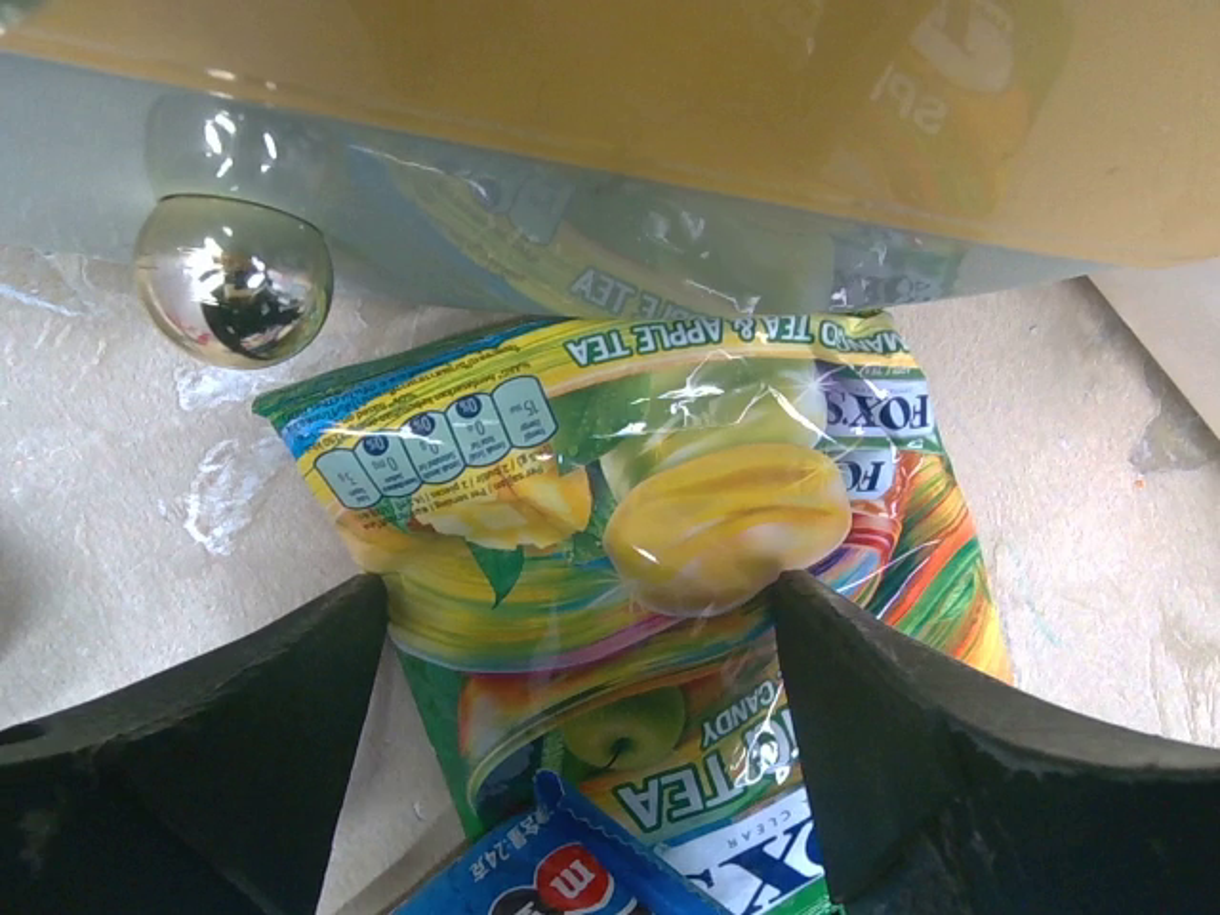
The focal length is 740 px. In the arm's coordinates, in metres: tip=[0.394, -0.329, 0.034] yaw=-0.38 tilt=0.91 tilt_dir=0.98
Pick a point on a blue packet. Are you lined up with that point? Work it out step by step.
Blue packet: at (561, 858)
Spot straight below the gripper: (578, 588)
Gap right in the image ≈ -0.007 m
Gap up in the image ≈ -0.044 m
Image right, in the arm's axes = (cos(yaw), sin(yaw)) = (cos(-0.38), sin(-0.38)) = (0.929, -0.371)
Image up, in the arm's axes = (-sin(yaw), cos(yaw)) = (0.371, 0.929)
Move = gap right × image right + gap up × image up = -0.007 × (0.929, -0.371) + (-0.044) × (0.371, 0.929) = (-0.023, -0.038) m
Target = tip + move = (0.394, -0.329) + (-0.023, -0.038) = (0.371, -0.367) m
Length of the move = √((-0.023)² + (-0.038)²) = 0.044 m
Lined up (within 0.02 m)? 0.044 ≥ 0.02, so no
